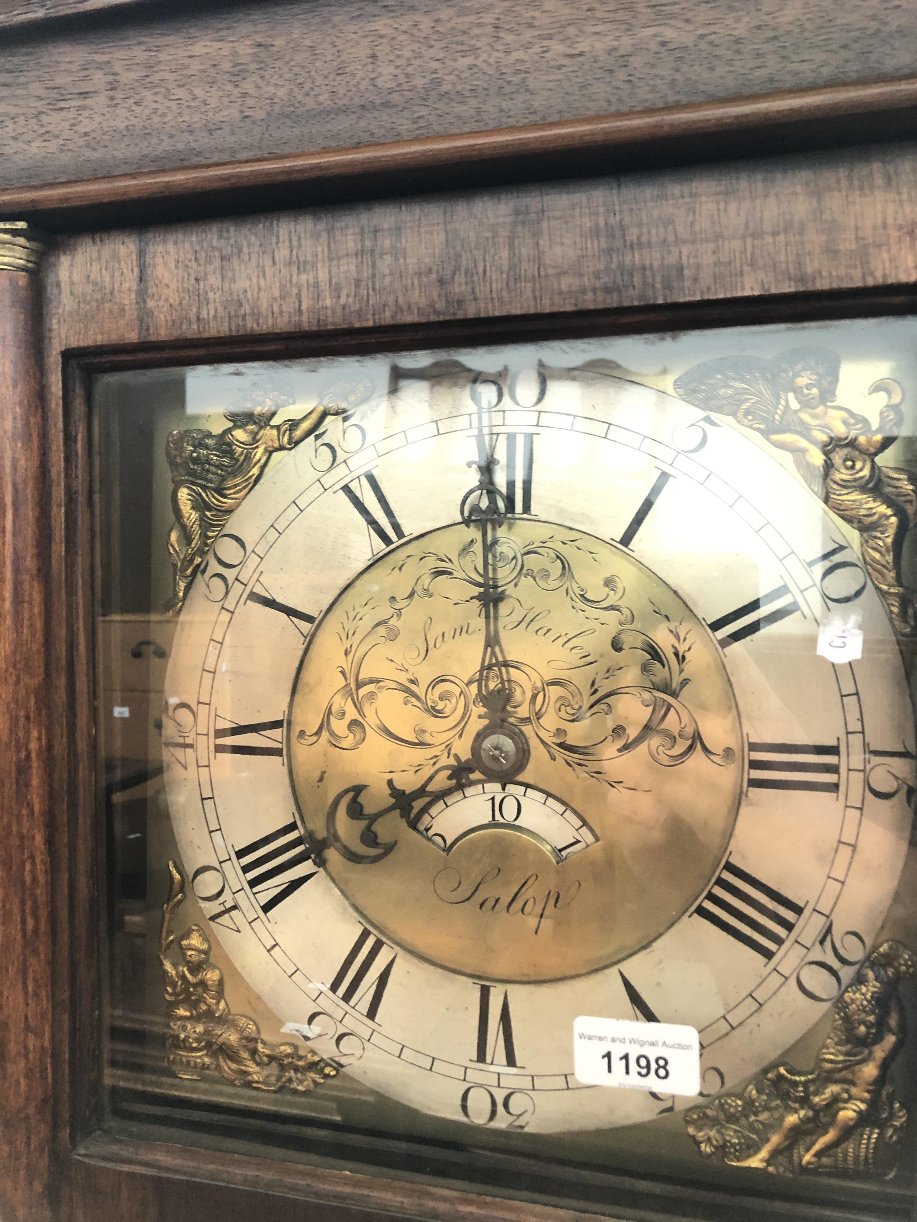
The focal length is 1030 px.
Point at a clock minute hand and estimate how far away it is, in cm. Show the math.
Pixel: (494, 665)
Opposite edges: (479, 408), (502, 779)
Size in the image = √((502 − 479)² + (779 − 408)²) = 372 px
Actual size ≈ 13.8 cm
Depth = focal length × actual size / size in the image = 1030 × 13.8 / 372 = 38.2 cm
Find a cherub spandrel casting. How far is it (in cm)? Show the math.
Pixel: (226, 471)
Opposite edges: (168, 610), (287, 388)
Size in the image = √((287 − 168)² + (610 − 388)²) = 252 px
Actual size ≈ 10.1 cm
Depth = focal length × actual size / size in the image = 1030 × 10.1 / 252 = 41.3 cm
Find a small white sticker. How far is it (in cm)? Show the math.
Pixel: (637, 1055)
Opposite edges: (574, 1045), (700, 1064)
Size in the image = √((700 − 574)² + (1064 − 1045)²) = 127 px
Actual size ≈ 4.6 cm
Depth = focal length × actual size / size in the image = 1030 × 4.6 / 127 = 37.3 cm
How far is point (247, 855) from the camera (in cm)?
40.8
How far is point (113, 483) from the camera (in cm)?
41.6
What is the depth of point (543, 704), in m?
0.379
